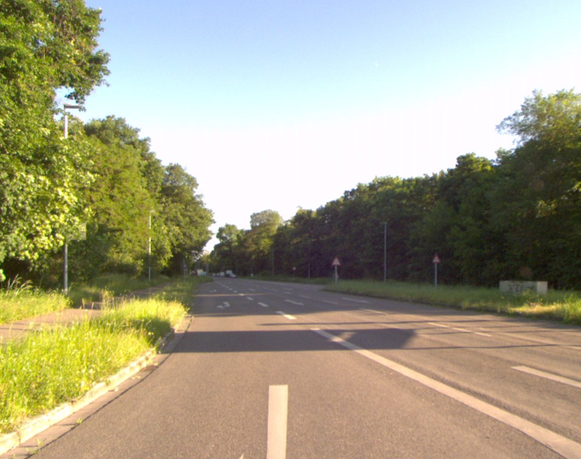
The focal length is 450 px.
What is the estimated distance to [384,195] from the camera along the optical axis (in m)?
66.1

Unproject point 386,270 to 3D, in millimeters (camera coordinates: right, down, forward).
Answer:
(13444, 5652, 60413)

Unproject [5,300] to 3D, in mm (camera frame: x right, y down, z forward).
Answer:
(-10557, 2761, 17883)

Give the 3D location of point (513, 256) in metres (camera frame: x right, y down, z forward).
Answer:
(19.34, 2.32, 37.22)

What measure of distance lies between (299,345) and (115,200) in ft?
141

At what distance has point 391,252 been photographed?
212 ft

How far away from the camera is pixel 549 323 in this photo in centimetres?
1252

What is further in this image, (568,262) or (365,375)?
(568,262)

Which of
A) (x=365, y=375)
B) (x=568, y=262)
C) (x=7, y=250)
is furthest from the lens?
(x=568, y=262)

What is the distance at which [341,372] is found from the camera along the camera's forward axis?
7521mm

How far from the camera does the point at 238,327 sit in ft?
46.3

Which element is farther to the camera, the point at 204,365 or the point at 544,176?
the point at 544,176

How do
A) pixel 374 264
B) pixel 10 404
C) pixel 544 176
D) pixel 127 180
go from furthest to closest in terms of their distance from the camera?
1. pixel 374 264
2. pixel 127 180
3. pixel 544 176
4. pixel 10 404

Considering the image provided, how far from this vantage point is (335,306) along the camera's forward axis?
2118 centimetres

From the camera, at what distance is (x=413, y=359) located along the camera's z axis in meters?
8.32

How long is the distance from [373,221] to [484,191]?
1954cm

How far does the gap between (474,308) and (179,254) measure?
69.9m

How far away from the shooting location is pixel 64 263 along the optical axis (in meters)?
20.4

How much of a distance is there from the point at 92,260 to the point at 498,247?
33.4 m

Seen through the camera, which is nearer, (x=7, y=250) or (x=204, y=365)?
(x=204, y=365)

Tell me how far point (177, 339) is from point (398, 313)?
913 centimetres

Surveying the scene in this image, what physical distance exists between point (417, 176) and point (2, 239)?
6388 cm

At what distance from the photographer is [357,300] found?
84.2ft
